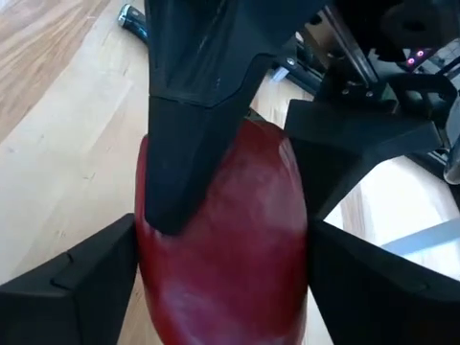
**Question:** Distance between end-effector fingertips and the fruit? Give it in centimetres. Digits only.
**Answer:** 2.5

